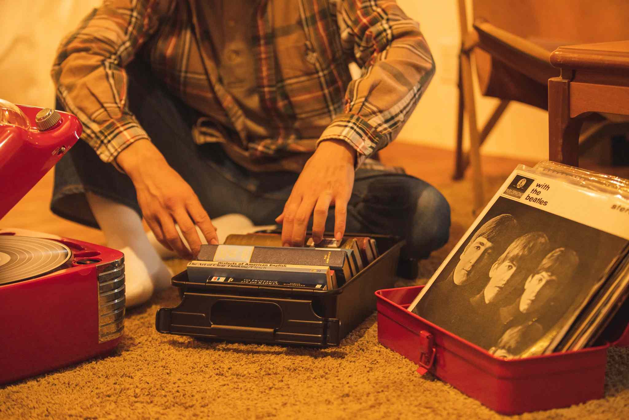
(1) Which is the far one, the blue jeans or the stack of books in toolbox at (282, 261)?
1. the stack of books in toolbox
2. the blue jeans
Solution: 2.
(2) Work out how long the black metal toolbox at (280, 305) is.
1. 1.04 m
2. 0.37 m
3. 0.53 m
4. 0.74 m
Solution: 2.
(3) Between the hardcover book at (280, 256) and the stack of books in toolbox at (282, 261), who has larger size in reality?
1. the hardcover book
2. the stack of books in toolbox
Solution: 2.
